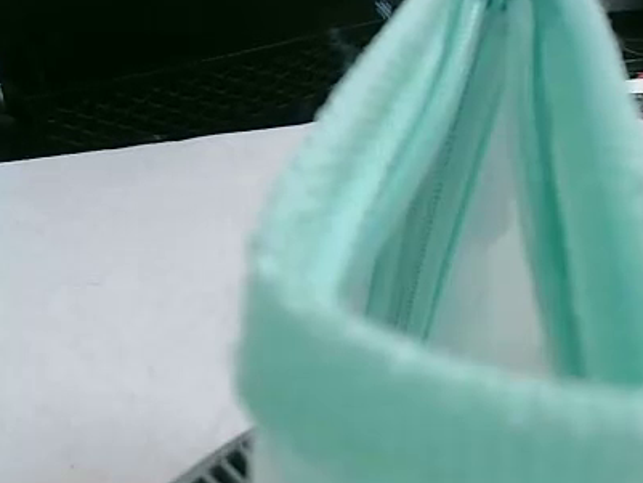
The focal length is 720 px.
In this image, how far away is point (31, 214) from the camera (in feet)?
1.327

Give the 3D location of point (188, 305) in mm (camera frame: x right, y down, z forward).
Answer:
(-64, 31, 349)

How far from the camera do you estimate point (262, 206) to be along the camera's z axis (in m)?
0.415

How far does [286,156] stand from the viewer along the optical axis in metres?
0.454

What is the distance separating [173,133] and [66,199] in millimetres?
314

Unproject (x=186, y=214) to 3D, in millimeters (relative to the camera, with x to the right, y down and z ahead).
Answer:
(-75, -15, 407)

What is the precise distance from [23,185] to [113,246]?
8.2cm

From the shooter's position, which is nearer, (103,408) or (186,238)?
(103,408)

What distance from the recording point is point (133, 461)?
0.912 ft

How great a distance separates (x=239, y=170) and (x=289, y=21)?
0.312 metres

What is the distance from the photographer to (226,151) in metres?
0.460

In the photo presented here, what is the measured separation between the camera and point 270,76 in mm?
724

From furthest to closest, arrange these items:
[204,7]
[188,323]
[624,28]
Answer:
[624,28] > [204,7] > [188,323]

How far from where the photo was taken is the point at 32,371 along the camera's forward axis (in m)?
0.315

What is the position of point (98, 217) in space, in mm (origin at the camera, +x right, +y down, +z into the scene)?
(-122, -13, 404)

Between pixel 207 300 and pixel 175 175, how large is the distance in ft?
0.371

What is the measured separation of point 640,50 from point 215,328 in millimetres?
1831

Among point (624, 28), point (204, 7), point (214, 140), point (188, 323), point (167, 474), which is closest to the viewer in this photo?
point (167, 474)

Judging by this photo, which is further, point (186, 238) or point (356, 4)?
point (356, 4)

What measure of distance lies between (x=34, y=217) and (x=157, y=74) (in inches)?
12.67

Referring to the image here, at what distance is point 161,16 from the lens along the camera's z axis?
663 millimetres

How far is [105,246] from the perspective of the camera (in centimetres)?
38.4

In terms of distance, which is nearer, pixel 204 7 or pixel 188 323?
pixel 188 323
